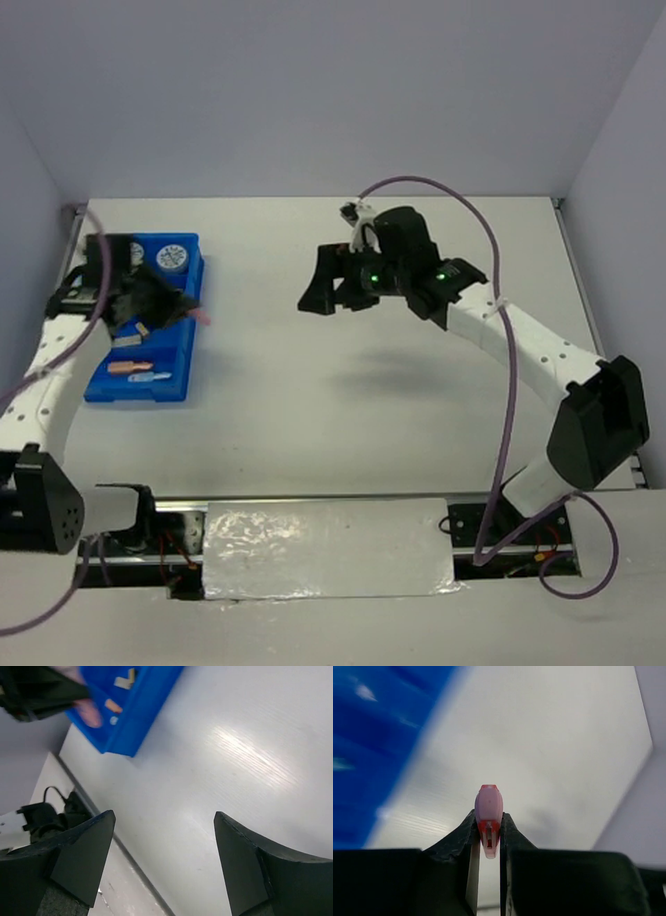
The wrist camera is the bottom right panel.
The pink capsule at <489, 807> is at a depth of 10.0 centimetres.
